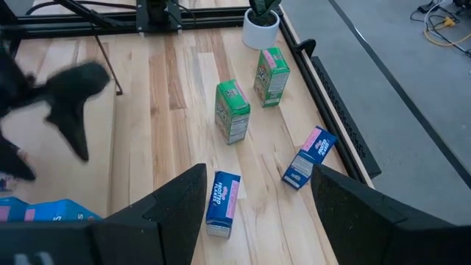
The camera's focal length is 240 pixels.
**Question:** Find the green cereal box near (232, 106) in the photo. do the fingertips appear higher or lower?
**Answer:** lower

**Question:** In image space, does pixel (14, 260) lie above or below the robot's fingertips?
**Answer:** below

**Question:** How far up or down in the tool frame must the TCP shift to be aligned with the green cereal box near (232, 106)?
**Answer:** down: 49 millimetres

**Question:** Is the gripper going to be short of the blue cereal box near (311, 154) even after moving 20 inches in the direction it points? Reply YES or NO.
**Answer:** NO

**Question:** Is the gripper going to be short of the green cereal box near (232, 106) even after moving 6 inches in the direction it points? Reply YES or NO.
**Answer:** YES

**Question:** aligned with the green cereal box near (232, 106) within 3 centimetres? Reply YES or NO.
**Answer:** NO

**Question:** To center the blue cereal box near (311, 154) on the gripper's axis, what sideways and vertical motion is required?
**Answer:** right: 109 millimetres; down: 114 millimetres

